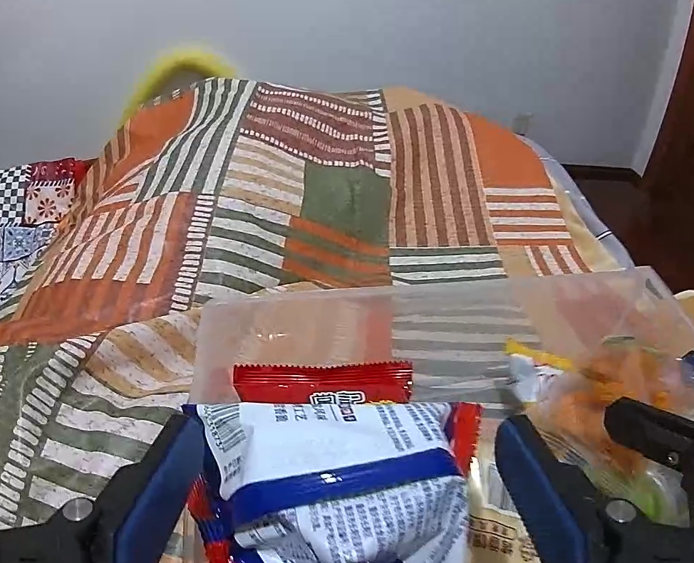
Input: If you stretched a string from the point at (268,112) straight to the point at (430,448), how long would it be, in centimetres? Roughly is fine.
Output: Around 50 cm.
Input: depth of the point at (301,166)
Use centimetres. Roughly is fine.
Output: Around 49 cm.
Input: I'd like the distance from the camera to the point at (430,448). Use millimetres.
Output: Around 121 mm.
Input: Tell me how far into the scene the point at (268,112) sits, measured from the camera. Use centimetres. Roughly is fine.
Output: Around 52 cm.
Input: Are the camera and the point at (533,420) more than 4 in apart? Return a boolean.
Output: True
